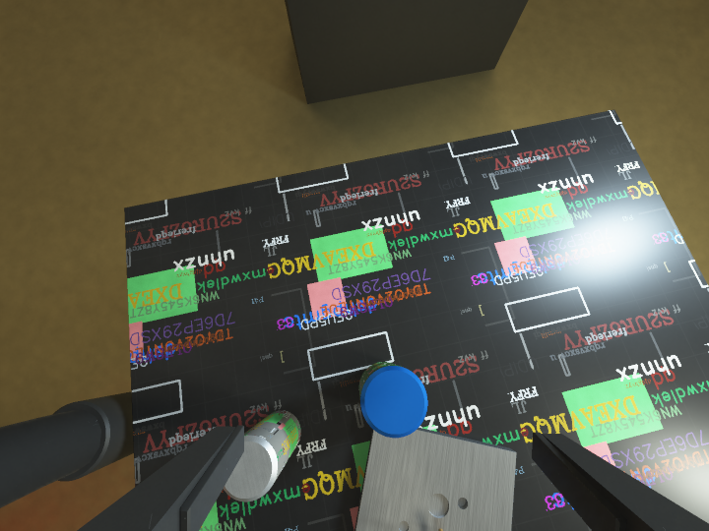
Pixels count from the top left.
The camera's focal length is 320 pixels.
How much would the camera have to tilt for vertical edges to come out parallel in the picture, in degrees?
75
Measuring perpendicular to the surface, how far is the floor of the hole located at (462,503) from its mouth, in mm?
8
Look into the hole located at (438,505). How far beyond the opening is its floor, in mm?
4
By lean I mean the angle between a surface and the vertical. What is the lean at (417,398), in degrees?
90
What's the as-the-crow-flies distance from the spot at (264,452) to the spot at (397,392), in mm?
133
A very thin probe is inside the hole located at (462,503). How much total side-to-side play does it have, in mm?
12
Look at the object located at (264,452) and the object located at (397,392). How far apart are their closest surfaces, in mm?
85
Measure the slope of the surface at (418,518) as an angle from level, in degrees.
0
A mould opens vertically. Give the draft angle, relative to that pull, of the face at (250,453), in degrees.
90
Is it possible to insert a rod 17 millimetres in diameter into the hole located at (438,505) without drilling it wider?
yes
